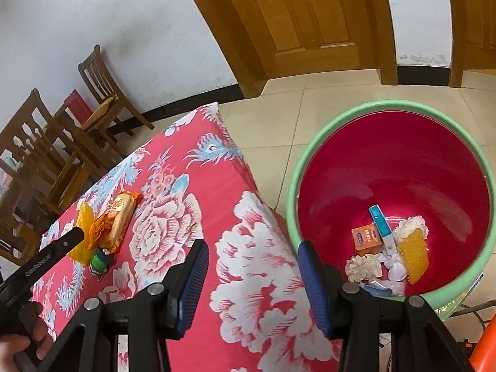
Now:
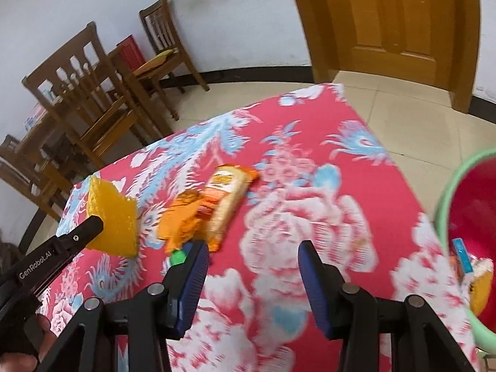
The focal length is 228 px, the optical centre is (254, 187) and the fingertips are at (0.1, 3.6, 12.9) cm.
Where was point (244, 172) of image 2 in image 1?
[129, 195]
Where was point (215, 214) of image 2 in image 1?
[112, 227]
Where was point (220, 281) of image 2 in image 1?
[120, 271]
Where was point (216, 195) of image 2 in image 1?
[113, 215]
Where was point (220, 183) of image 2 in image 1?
[116, 206]
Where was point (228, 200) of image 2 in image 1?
[119, 216]
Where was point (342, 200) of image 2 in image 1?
[187, 198]
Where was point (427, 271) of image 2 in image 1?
[246, 238]
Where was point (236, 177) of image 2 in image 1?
[123, 200]
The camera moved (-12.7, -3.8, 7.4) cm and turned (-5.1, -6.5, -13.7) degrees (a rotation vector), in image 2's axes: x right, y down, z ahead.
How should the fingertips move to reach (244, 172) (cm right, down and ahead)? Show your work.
Same point in image 1: (129, 195)
Lens distortion: too large to triangulate
Depth: about 23.3 cm
Right of the camera = (x - centre x) * depth / focal length = (244 - 254) * 23.3 / 228 = -1.0 cm
Down from the camera = (y - centre y) * depth / focal length = (172 - 187) * 23.3 / 228 = -1.5 cm
Offset = (right, down, depth) - fingertips = (-1.0, -1.5, 23.3) - (0.1, 3.6, 12.9) = (-1.1, -5.1, 10.4) cm
If I closed now, would that point be between the fingertips? no
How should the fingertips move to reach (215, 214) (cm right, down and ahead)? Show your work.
Same point in image 1: (112, 227)
Lens distortion: too large to triangulate
Depth: about 20.7 cm
Right of the camera = (x - centre x) * depth / focal length = (215 - 254) * 20.7 / 228 = -3.5 cm
Down from the camera = (y - centre y) * depth / focal length = (214 - 187) * 20.7 / 228 = 2.5 cm
Offset = (right, down, depth) - fingertips = (-3.5, 2.5, 20.7) - (0.1, 3.6, 12.9) = (-3.6, -1.1, 7.8) cm
If I closed now, would that point be between the fingertips? no
